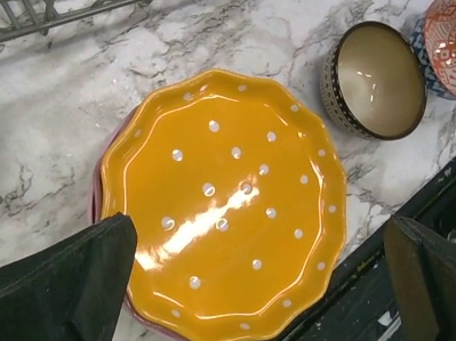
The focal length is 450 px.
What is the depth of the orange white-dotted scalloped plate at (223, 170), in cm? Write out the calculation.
Physical size ~ 19.3 cm
Opposite edges: (187, 81), (268, 338)
Size in the image = sqrt((268 - 187)**2 + (338 - 81)**2) = 269 px
Distance = focal length * physical size / size in the image = 450 * 19.3 / 269 = 32.3 cm
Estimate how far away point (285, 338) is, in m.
0.404
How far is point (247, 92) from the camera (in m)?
0.342
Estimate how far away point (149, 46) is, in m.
0.366
